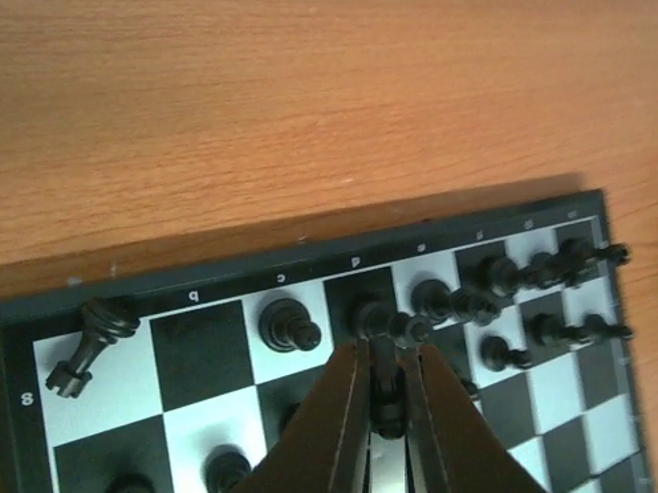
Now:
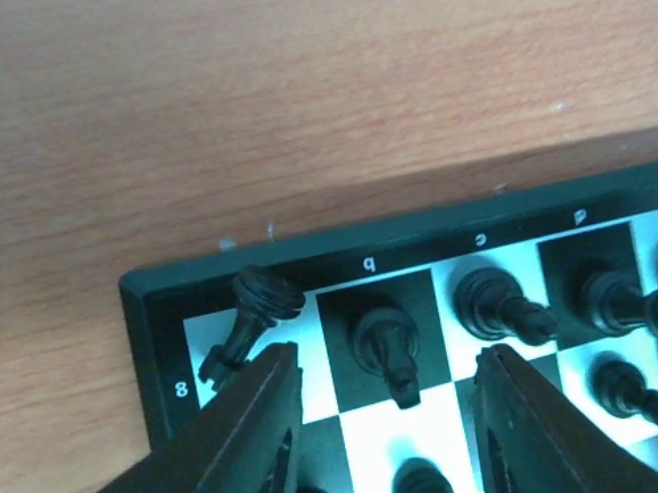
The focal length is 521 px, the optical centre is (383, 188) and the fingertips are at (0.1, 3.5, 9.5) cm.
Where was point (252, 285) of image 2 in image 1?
[99, 312]
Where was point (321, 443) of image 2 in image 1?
[146, 437]
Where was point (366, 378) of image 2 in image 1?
[186, 384]
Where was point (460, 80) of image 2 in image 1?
[275, 157]
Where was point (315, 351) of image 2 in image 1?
[145, 364]
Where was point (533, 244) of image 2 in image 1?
[320, 281]
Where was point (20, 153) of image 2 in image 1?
out of view
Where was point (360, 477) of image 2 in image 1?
[176, 462]
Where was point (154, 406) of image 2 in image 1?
[1, 417]
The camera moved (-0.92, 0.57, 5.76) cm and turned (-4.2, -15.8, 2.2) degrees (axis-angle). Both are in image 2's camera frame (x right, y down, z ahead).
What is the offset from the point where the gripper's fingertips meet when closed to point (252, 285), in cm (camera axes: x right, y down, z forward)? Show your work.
Same point in image 1: (99, 312)
Lens distortion: small, but the shift is too small to rely on once the turn is undone
Depth ~ 11.7 cm
Right of the camera = (x - centre x) * depth / focal length = (252 - 383) * 11.7 / 521 = -2.9 cm
Down from the camera = (y - centre y) * depth / focal length = (285 - 188) * 11.7 / 521 = 2.2 cm
Offset = (right, down, depth) - fingertips = (-2.9, 2.2, 11.7) - (0.1, 3.5, 9.5) = (-3.0, -1.3, 2.2) cm
If I closed now, would that point be between the fingertips? no
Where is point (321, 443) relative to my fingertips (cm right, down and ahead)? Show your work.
Same point in image 1: (146, 437)
Lens distortion: small
With the camera's turn undone = (146, 437) rotated by (4.2, 15.8, -2.2) degrees = (316, 380)
Shift in y = 380 - 443 = -63 px
Pixels from centre = 380 - 188 = 192 px
Depth = (focal length * move down - pixels from centre * move ahead) / shift = (521 * 0.57 - 192 * 5.76) / (-63) = (296.97 - 1105.92) / (-63) = -808.95 / (-63) = 12.8 cm
Right of the camera = (x - centre x) * depth / focal length = (321 - 383) * 12.8 / 521 = -1.5 cm
Down from the camera = (y - centre y) * depth / focal length = (443 - 188) * 12.8 / 521 = 6.3 cm
Offset = (right, down, depth) - fingertips = (-1.5, 6.3, 12.8) - (0.1, 3.5, 9.5) = (-1.6, 2.8, 3.3) cm
If I closed now, would that point be between the fingertips? no
